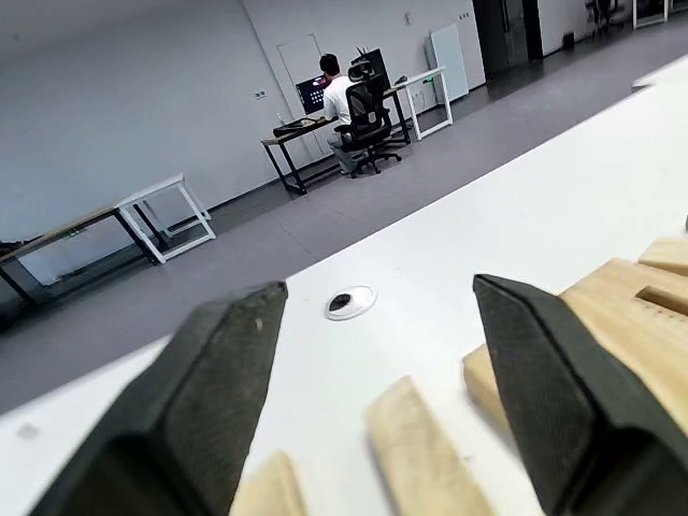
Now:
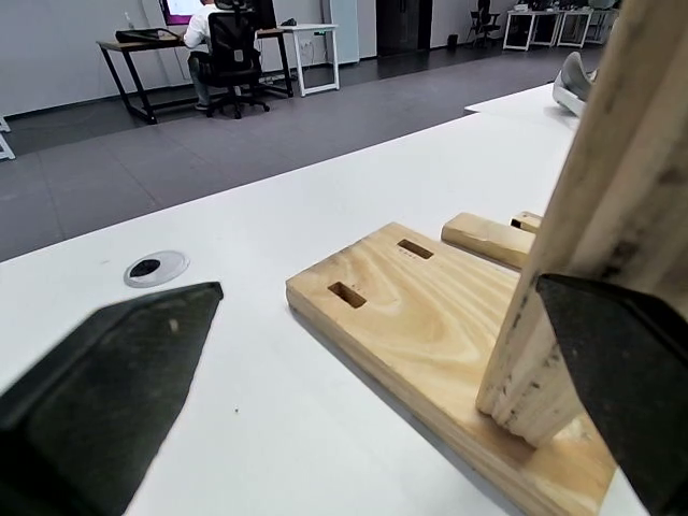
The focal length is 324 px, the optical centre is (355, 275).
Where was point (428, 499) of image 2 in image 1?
out of view
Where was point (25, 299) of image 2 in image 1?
hidden
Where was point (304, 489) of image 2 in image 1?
out of view
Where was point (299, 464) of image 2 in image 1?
out of view
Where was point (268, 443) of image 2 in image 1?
out of view
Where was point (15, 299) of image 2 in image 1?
hidden
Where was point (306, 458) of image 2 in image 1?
out of view
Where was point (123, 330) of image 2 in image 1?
on the gripper
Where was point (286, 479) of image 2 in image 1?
out of view
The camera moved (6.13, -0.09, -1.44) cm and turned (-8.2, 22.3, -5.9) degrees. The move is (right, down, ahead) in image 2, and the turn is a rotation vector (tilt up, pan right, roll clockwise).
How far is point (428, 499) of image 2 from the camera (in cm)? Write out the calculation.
In image 1: out of view, so can't triangulate
Depth by eye ≈ 17.4 cm
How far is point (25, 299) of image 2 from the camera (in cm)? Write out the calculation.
In image 1: hidden, so can't triangulate
Depth by eye ≈ 30.0 cm
